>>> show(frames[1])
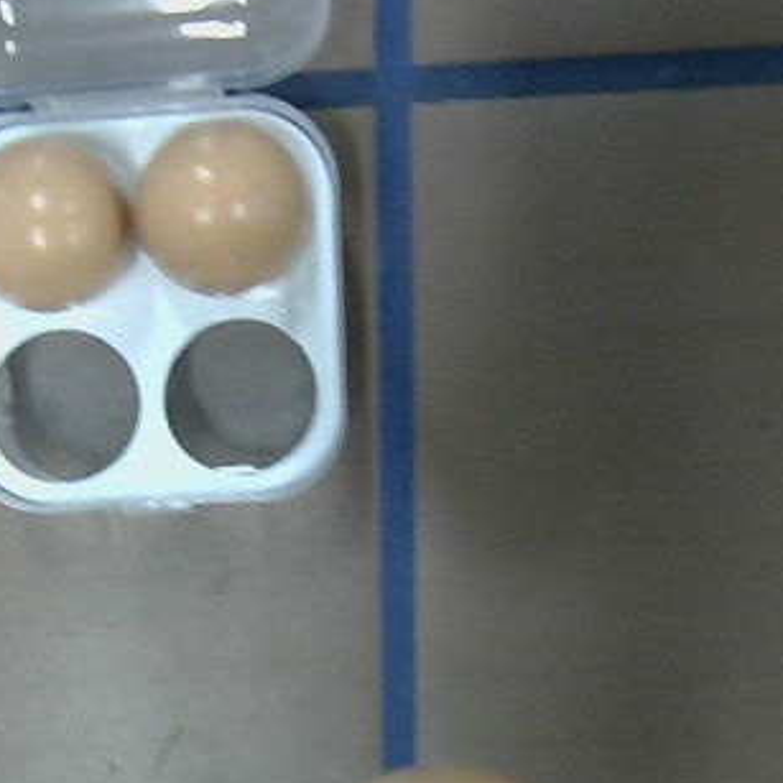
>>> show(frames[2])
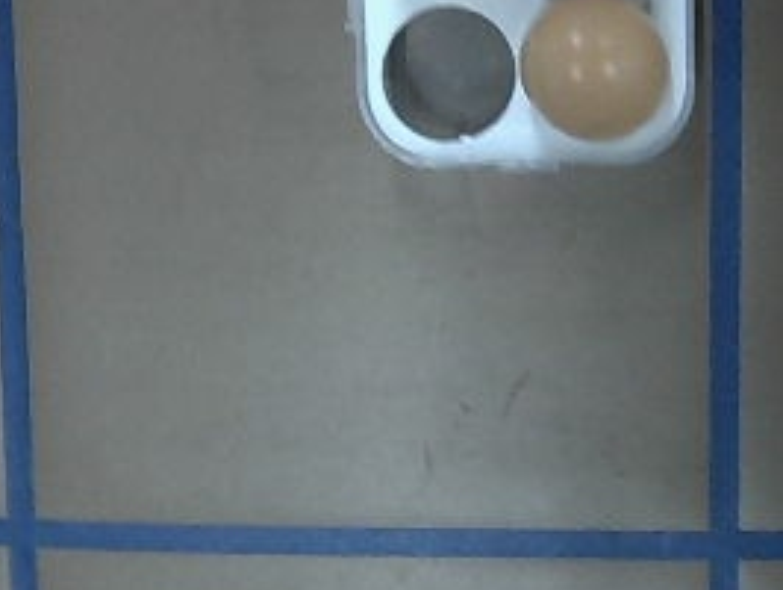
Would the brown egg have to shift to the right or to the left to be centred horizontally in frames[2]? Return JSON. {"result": "left"}
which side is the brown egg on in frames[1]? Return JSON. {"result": "left"}
